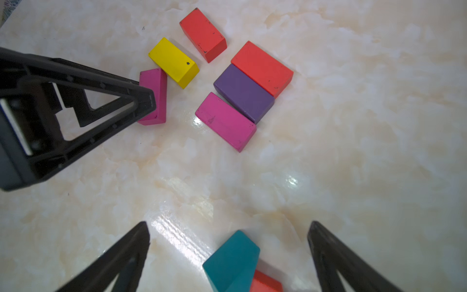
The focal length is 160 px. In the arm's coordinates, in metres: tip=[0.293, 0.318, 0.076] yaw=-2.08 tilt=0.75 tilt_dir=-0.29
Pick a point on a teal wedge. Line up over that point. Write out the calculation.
Teal wedge: pixel (232, 260)
Where the gripper would land: (242, 215)
Error right in the picture ≈ -0.005 m
Error up in the picture ≈ -0.028 m
Picture right, in the arm's axes = (cos(yaw), sin(yaw)) = (cos(-2.08), sin(-2.08)) = (-0.487, -0.873)
Picture up, in the arm's axes = (-sin(yaw), cos(yaw)) = (0.873, -0.487)
Move = error right · picture right + error up · picture up = -0.005 · (-0.487, -0.873) + (-0.028) · (0.873, -0.487) = (-0.022, 0.018) m
New position = tip + move = (0.293, 0.318) + (-0.022, 0.018) = (0.271, 0.336) m
Length of the move = √((-0.022)² + 0.018²) = 0.028 m
Lined up to begin with (within 0.02 m)? 0.028 ≥ 0.02, so no
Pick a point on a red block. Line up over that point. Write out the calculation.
Red block: pixel (265, 281)
Where the gripper would land: (242, 215)
Error right in the picture ≈ 0.020 m
Error up in the picture ≈ -0.044 m
Picture right, in the arm's axes = (cos(yaw), sin(yaw)) = (cos(-2.08), sin(-2.08)) = (-0.487, -0.873)
Picture up, in the arm's axes = (-sin(yaw), cos(yaw)) = (0.873, -0.487)
Move = error right · picture right + error up · picture up = 0.020 · (-0.487, -0.873) + (-0.044) · (0.873, -0.487) = (-0.048, 0.004) m
New position = tip + move = (0.293, 0.318) + (-0.048, 0.004) = (0.245, 0.322) m
Length of the move = √((-0.048)² + 0.004²) = 0.048 m
Lined up to begin with (within 0.02 m)? 0.048 ≥ 0.02, so no
